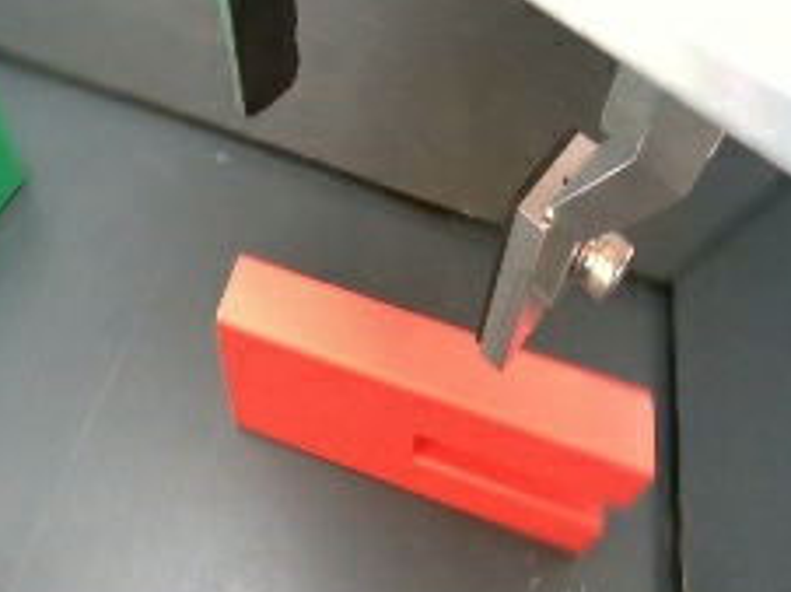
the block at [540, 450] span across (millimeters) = 61
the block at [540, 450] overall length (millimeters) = 147
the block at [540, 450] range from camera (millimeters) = 181
